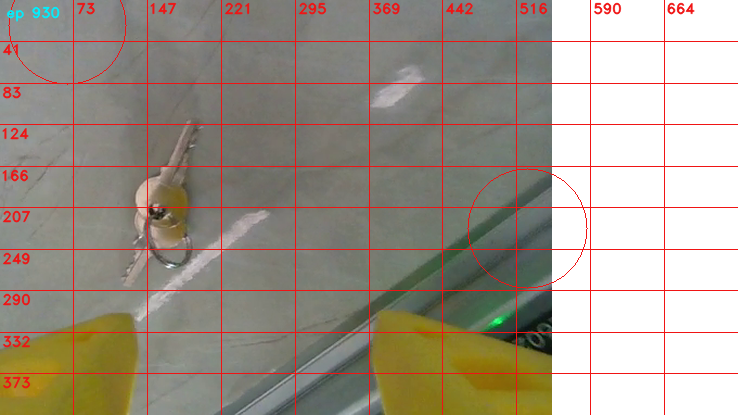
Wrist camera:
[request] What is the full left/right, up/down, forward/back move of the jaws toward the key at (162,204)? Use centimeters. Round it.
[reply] 2 centimetres to the left, 2 centimetres up, 3 centimetres forward
